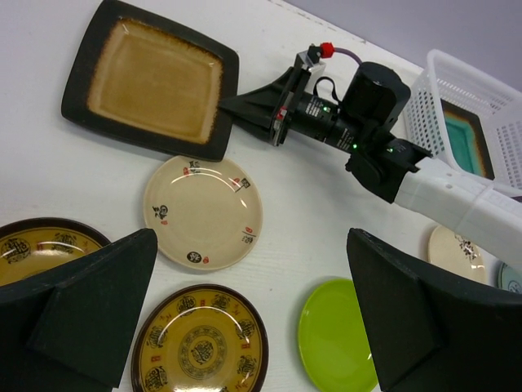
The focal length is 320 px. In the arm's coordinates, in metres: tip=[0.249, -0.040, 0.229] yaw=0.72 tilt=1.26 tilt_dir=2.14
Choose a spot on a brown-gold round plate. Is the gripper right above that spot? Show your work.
Brown-gold round plate: pixel (201, 342)
Where the gripper would land: (165, 279)
Error right in the image ≈ 0.045 m
Error up in the image ≈ -0.066 m
Image right, in the arm's axes = (cos(yaw), sin(yaw)) = (cos(0.72), sin(0.72)) = (0.752, 0.659)
Image up, in the arm's axes = (-sin(yaw), cos(yaw)) = (-0.659, 0.752)
Move = error right · image right + error up · image up = 0.045 · (0.752, 0.659) + (-0.066) · (-0.659, 0.752) = (0.077, -0.020) m
Target = tip + move = (0.249, -0.040) + (0.077, -0.020) = (0.326, -0.060) m
Distance to move = √(0.077² + (-0.020)²) = 0.080 m
Lined up (within 0.02 m)? 0.080 ≥ 0.02, so no
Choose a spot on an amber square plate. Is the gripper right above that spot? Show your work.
Amber square plate: pixel (148, 83)
Where the gripper would land: (165, 279)
Error right in the image ≈ -0.048 m
Error up in the image ≈ 0.247 m
Image right, in the arm's axes = (cos(yaw), sin(yaw)) = (cos(0.72), sin(0.72)) = (0.752, 0.659)
Image up, in the arm's axes = (-sin(yaw), cos(yaw)) = (-0.659, 0.752)
Move = error right · image right + error up · image up = -0.048 · (0.752, 0.659) + 0.247 · (-0.659, 0.752) = (-0.199, 0.154) m
Target = tip + move = (0.249, -0.040) + (-0.199, 0.154) = (0.050, 0.114) m
Distance to move = √((-0.199)² + 0.154²) = 0.252 m
Lined up (within 0.02 m)? 0.252 ≥ 0.02, so no
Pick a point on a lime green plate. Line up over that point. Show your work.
Lime green plate: pixel (334, 347)
Where the gripper would land: (165, 279)
Error right in the image ≈ 0.226 m
Error up in the image ≈ -0.079 m
Image right, in the arm's axes = (cos(yaw), sin(yaw)) = (cos(0.72), sin(0.72)) = (0.752, 0.659)
Image up, in the arm's axes = (-sin(yaw), cos(yaw)) = (-0.659, 0.752)
Move = error right · image right + error up · image up = 0.226 · (0.752, 0.659) + (-0.079) · (-0.659, 0.752) = (0.222, 0.090) m
Target = tip + move = (0.249, -0.040) + (0.222, 0.090) = (0.471, 0.050) m
Distance to move = √(0.222² + 0.090²) = 0.240 m
Lined up to begin with (within 0.02 m)? 0.240 ≥ 0.02, so no
